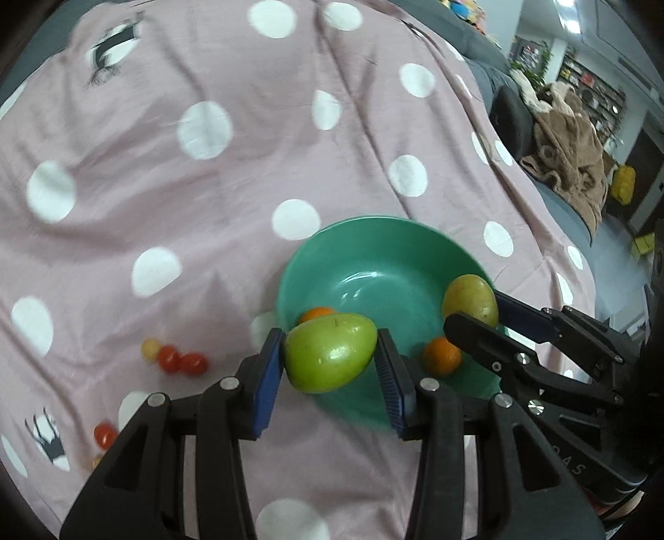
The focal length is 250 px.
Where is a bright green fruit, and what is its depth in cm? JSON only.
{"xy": [328, 349], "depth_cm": 9.5}
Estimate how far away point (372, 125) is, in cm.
36.0
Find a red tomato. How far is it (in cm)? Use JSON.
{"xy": [194, 364], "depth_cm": 20.7}
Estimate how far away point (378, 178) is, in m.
0.385
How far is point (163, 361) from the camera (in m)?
0.201
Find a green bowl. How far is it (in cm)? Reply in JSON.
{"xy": [390, 271], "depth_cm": 29.9}
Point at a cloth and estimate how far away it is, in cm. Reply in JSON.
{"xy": [174, 154], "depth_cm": 22.3}
